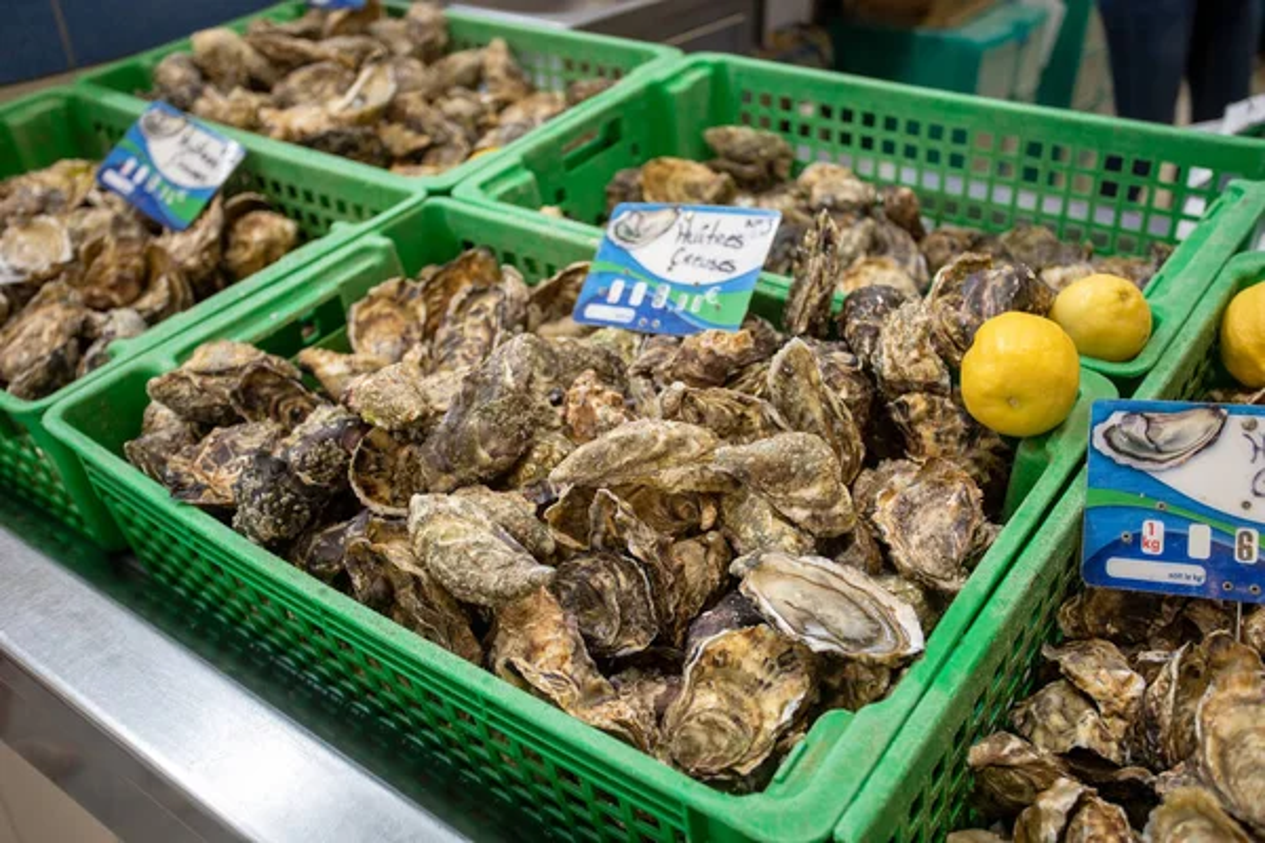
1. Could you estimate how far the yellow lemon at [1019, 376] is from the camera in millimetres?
856 mm.
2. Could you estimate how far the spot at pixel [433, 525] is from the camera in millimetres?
867 mm.
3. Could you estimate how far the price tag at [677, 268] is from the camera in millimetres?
1047 mm.
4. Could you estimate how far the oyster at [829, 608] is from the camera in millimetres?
807 mm.
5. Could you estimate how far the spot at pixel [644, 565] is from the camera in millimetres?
846 mm.
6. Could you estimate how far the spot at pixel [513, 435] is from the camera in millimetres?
929 mm.
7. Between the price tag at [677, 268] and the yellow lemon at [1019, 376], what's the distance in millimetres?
268 mm.
